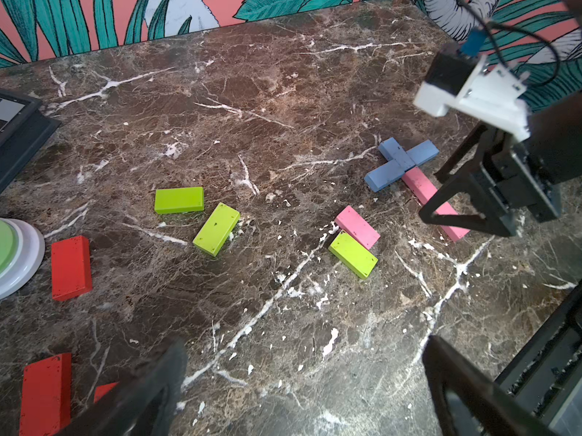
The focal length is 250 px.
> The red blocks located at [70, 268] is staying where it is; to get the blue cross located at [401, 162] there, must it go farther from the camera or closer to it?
closer
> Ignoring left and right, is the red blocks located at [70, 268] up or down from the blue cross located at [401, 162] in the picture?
down
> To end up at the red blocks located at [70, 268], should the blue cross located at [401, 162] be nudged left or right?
left
